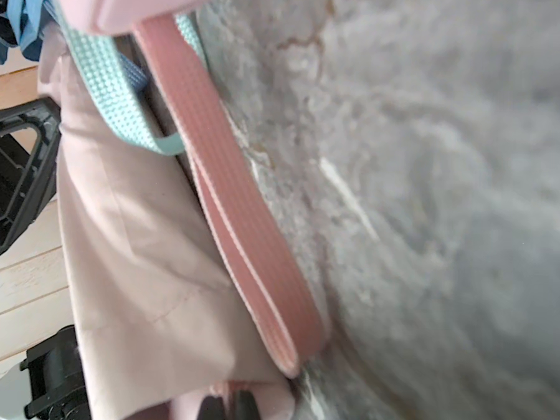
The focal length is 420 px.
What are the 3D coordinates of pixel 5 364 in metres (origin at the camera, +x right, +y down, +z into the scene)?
(-0.476, 0.249, 0.689)

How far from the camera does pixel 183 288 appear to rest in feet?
0.384

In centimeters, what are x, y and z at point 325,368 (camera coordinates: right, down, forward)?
(0.9, 3.0, 9.1)

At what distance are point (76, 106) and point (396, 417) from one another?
14.1 cm

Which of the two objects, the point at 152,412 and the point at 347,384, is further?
the point at 152,412

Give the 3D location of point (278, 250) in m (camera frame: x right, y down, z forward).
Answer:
(-0.001, 0.006, 0.072)

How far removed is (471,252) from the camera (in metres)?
0.043

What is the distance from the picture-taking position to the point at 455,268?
0.046 m

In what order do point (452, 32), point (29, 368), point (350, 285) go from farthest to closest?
point (29, 368), point (350, 285), point (452, 32)

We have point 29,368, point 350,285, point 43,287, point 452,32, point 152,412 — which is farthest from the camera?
point 43,287

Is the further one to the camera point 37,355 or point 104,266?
point 37,355

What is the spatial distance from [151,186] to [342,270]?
8.6 centimetres

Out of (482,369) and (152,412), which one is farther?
(152,412)

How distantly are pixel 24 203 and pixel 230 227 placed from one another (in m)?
0.180

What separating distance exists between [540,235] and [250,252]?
4.3 cm

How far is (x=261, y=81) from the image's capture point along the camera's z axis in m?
0.070

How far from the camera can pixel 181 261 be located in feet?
0.399

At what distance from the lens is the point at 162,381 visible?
0.106m

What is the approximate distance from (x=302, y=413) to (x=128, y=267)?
6.2 cm

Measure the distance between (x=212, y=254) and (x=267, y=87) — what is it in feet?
0.220

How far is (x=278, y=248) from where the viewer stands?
7.2cm

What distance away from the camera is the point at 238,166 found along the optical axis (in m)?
0.069

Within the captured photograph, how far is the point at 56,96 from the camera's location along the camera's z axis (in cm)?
18.3
